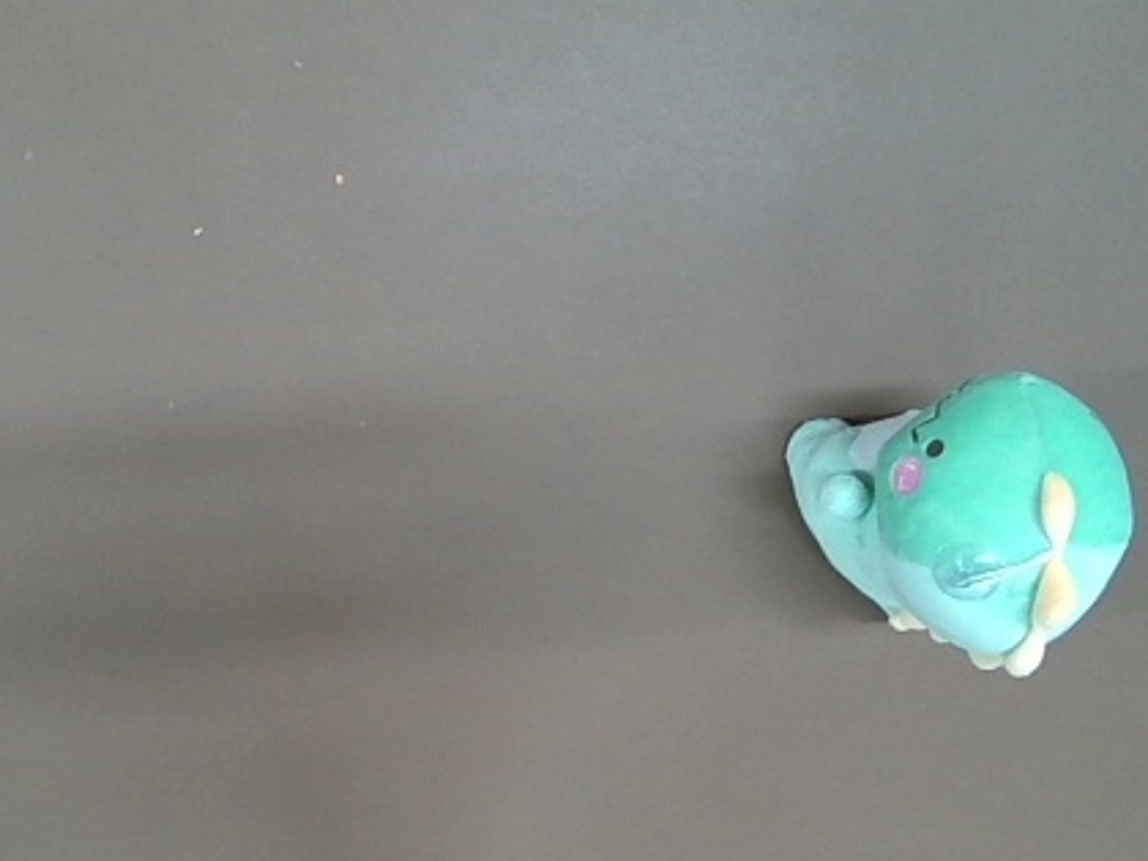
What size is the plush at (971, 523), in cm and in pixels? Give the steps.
True span ≈ 12.7 cm
Edges: (938, 399), (1011, 674)
Apparent span = √((1011 - 938)² + (674 - 399)²) = 285 px
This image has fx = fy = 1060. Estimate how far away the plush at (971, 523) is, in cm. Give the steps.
Distance from the camera = focal length × true span / apparent span = 1060 × 12.7 / 285 = 47.2 cm
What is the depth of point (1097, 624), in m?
0.629
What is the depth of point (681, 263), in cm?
57.7
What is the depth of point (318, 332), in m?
0.595
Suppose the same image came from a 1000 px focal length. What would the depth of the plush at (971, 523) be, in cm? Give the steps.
Distance from the camera = focal length × true span / apparent span = 1000 × 12.7 / 285 = 44.6 cm
